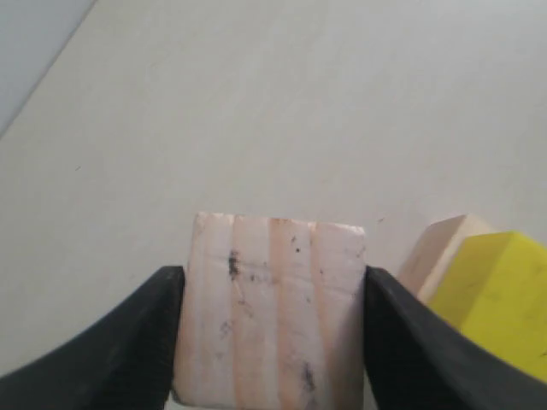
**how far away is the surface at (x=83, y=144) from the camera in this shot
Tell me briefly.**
In camera coordinates, the surface at (x=83, y=144) has a depth of 37.6 cm.

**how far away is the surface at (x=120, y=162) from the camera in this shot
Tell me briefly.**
In camera coordinates, the surface at (x=120, y=162) has a depth of 37.0 cm.

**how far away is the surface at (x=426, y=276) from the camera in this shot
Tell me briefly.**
In camera coordinates, the surface at (x=426, y=276) has a depth of 28.1 cm.

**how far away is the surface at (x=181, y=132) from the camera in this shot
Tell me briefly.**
In camera coordinates, the surface at (x=181, y=132) has a depth of 37.1 cm.

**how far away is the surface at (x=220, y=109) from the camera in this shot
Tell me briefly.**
In camera coordinates, the surface at (x=220, y=109) has a depth of 37.2 cm.

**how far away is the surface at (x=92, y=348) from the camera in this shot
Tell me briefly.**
In camera coordinates, the surface at (x=92, y=348) has a depth of 7.4 cm.

